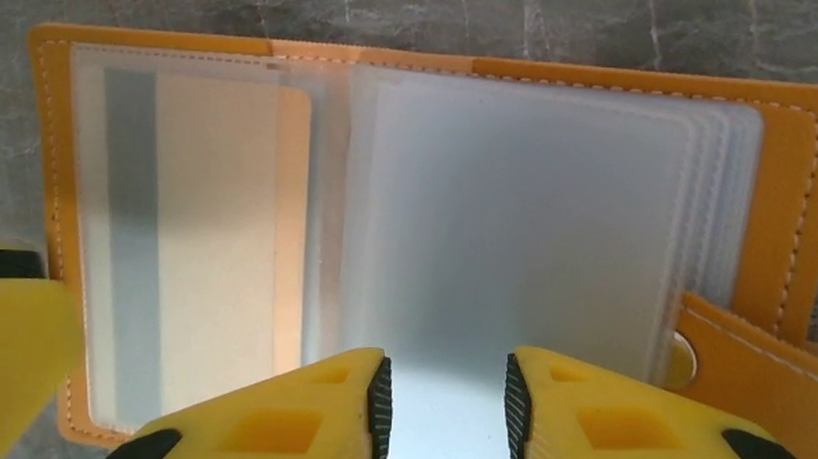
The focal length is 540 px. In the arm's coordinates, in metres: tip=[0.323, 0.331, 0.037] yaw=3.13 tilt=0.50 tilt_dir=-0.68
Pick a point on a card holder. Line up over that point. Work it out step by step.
Card holder: at (639, 186)
Where the gripper would land: (459, 357)
Gap right in the image ≈ 0.029 m
Gap up in the image ≈ 0.033 m
Image right, in the arm's axes = (cos(yaw), sin(yaw)) = (cos(3.13), sin(3.13)) = (-1.000, 0.012)
Image up, in the arm's axes = (-sin(yaw), cos(yaw)) = (-0.012, -1.000)
Move = gap right * image right + gap up * image up = 0.029 * (-1.000, 0.012) + 0.033 * (-0.012, -1.000) = (-0.029, -0.033) m
Target = tip + move = (0.323, 0.331) + (-0.029, -0.033) = (0.294, 0.298) m
Distance to move = sqrt((-0.029)^2 + (-0.033)^2) = 0.044 m
Lined up to begin with (within 0.02 m)? 0.044 >= 0.02, so no
